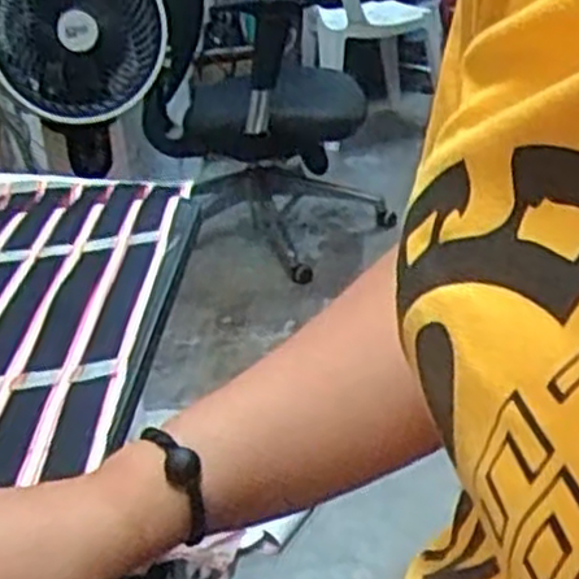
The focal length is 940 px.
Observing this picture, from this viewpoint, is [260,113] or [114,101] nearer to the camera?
[114,101]

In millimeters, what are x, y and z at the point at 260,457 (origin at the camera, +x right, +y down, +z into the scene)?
(-12, 70, 390)

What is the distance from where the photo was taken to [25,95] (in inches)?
49.78

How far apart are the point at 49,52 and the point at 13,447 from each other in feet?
3.00

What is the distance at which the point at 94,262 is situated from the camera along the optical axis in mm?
707

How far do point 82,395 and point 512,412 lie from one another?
36.6 centimetres

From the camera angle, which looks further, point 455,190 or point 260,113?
point 260,113

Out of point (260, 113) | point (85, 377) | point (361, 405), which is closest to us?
point (361, 405)

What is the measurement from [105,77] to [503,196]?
1.16 metres

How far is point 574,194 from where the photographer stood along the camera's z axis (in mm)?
217

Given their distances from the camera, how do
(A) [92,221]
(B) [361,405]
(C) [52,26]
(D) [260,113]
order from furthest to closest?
(D) [260,113] → (C) [52,26] → (A) [92,221] → (B) [361,405]

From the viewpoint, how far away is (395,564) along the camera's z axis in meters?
1.35

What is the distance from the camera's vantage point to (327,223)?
2500 millimetres

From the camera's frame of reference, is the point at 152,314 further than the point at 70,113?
No

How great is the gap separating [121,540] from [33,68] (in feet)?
3.41

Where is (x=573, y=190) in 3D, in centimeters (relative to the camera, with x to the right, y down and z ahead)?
(6.6, -2.3, 21.8)

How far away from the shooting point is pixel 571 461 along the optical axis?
0.18 metres

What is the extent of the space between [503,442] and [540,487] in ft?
0.06

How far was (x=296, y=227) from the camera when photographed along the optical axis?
7.997 ft

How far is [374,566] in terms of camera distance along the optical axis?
1.34 meters

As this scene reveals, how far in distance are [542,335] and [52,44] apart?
3.978 ft

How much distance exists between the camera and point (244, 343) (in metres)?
2.04

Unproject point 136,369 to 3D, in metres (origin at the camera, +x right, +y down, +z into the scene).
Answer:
(-0.090, 0.047, 0.555)
